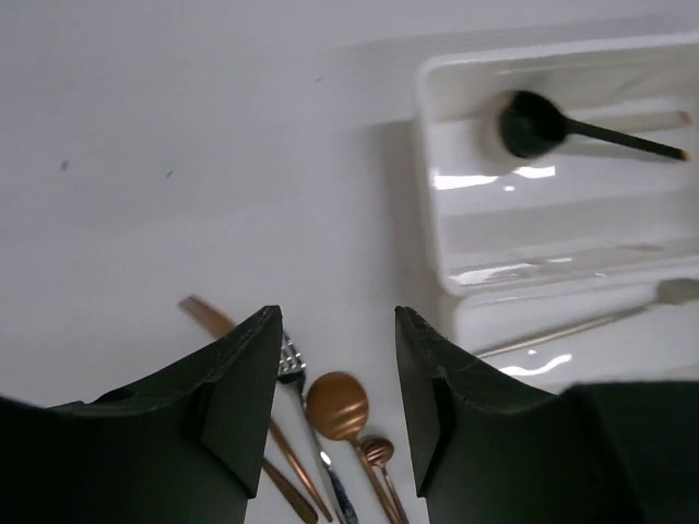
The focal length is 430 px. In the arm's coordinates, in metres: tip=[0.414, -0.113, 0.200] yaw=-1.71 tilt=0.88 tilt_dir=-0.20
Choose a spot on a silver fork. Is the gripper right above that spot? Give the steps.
Silver fork: pixel (292, 366)
Spot straight below the gripper: (331, 285)
Error right in the picture ≈ -0.033 m
Error up in the picture ≈ -0.063 m
Picture right, in the arm's axes = (cos(yaw), sin(yaw)) = (cos(-1.71), sin(-1.71)) = (-0.139, -0.990)
Picture up, in the arm's axes = (-sin(yaw), cos(yaw)) = (0.990, -0.139)
Move = error right × picture right + error up × picture up = -0.033 × (-0.139, -0.990) + (-0.063) × (0.990, -0.139) = (-0.058, 0.041) m
Target = tip + move = (0.414, -0.113) + (-0.058, 0.041) = (0.356, -0.072) m
Distance to move = √((-0.058)² + 0.041²) = 0.071 m
Lined up (within 0.02 m)? 0.071 ≥ 0.02, so no
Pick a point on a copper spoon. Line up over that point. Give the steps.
Copper spoon: pixel (339, 403)
Spot straight below the gripper: (331, 285)
Error right in the picture ≈ 0.005 m
Error up in the picture ≈ -0.093 m
Picture right, in the arm's axes = (cos(yaw), sin(yaw)) = (cos(-1.71), sin(-1.71)) = (-0.139, -0.990)
Picture up, in the arm's axes = (-sin(yaw), cos(yaw)) = (0.990, -0.139)
Move = error right × picture right + error up × picture up = 0.005 × (-0.139, -0.990) + (-0.093) × (0.990, -0.139) = (-0.093, 0.008) m
Target = tip + move = (0.414, -0.113) + (-0.093, 0.008) = (0.321, -0.105) m
Distance to move = √((-0.093)² + 0.008²) = 0.093 m
Lined up to begin with (within 0.02 m)? 0.093 ≥ 0.02, so no
